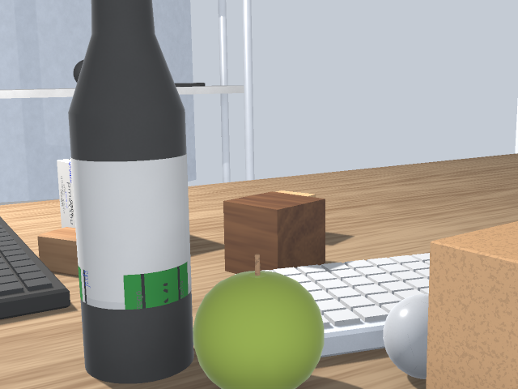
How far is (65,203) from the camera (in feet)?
2.167

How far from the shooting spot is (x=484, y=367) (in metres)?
0.273

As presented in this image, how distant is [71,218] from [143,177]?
359mm

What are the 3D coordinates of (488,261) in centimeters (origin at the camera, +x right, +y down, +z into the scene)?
(9.3, 2.7, 26.5)

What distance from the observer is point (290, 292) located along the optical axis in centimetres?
30.6

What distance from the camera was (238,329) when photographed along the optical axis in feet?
0.961

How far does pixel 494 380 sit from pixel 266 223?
0.248m

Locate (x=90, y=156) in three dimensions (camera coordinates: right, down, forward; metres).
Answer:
(-0.083, -0.018, 0.320)

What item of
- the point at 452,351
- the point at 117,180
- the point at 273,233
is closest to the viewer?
the point at 452,351

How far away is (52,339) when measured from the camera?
1.303 ft

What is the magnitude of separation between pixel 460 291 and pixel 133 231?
0.157 metres

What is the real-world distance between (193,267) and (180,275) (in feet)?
0.666

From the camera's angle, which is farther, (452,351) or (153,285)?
(153,285)

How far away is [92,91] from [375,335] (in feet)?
0.667

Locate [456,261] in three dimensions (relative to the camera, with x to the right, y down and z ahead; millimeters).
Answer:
(84, 28, 279)

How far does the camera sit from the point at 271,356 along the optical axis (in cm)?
29.1

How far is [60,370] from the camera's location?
353 mm

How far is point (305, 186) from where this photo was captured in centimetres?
94.8

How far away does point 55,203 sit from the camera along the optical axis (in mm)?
852

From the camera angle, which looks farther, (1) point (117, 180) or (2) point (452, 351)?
(1) point (117, 180)

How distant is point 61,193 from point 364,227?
0.314m

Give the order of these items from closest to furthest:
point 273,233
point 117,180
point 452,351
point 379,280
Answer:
point 452,351, point 117,180, point 379,280, point 273,233
